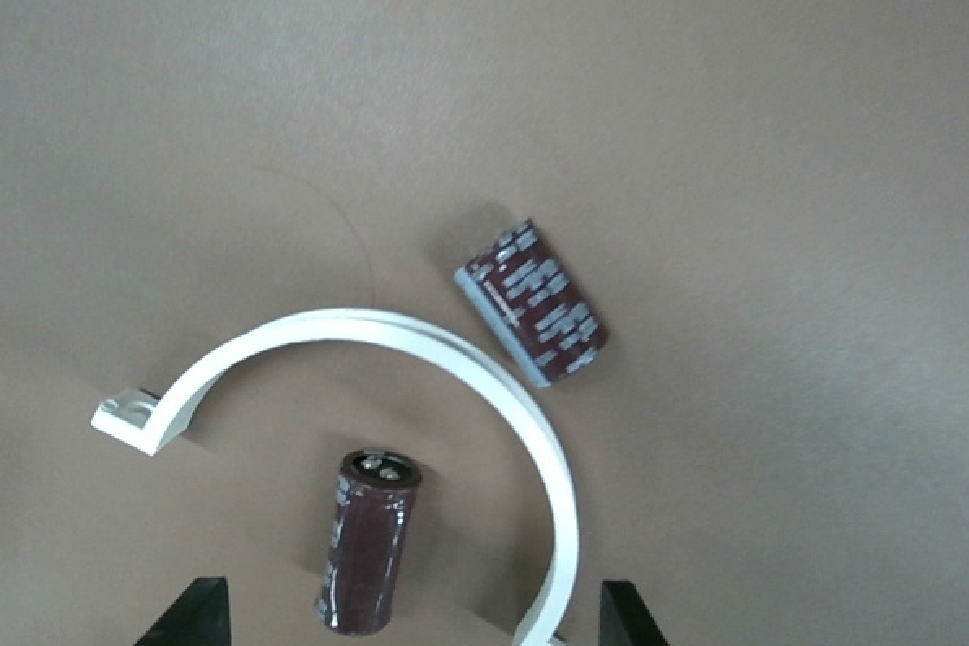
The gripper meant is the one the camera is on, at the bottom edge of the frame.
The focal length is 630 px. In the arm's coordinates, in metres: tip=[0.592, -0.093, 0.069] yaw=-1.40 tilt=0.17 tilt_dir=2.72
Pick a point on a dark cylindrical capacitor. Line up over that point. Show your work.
Dark cylindrical capacitor: at (378, 482)
Going straight down, the gripper lands at: (445, 494)
Error right in the picture ≈ -0.020 m
Error up in the picture ≈ 0.014 m
Picture right, in the arm's axes = (cos(yaw), sin(yaw)) = (cos(-1.40), sin(-1.40)) = (0.170, -0.985)
Picture up, in the arm's axes = (-sin(yaw), cos(yaw)) = (0.985, 0.170)
Move = error right × picture right + error up × picture up = -0.020 × (0.170, -0.985) + 0.014 × (0.985, 0.170) = (0.010, 0.022) m
Goal = tip + move = (0.592, -0.093) + (0.010, 0.022) = (0.602, -0.071) m
Length of the move = √(0.010² + 0.022²) = 0.024 m
Already lined up (within 0.02 m)? 0.024 ≥ 0.02, so no
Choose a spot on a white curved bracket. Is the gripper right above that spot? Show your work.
White curved bracket: at (140, 419)
Going straight down, the gripper lands at: (445, 494)
Error right in the picture ≈ -0.108 m
Error up in the picture ≈ 0.033 m
Picture right, in the arm's axes = (cos(yaw), sin(yaw)) = (cos(-1.40), sin(-1.40)) = (0.170, -0.985)
Picture up, in the arm's axes = (-sin(yaw), cos(yaw)) = (0.985, 0.170)
Move = error right × picture right + error up × picture up = -0.108 × (0.170, -0.985) + 0.033 × (0.985, 0.170) = (0.014, 0.112) m
Goal = tip + move = (0.592, -0.093) + (0.014, 0.112) = (0.606, 0.019) m
Length of the move = √(0.014² + 0.112²) = 0.113 m
Lined up (within 0.02 m)? 0.113 ≥ 0.02, so no
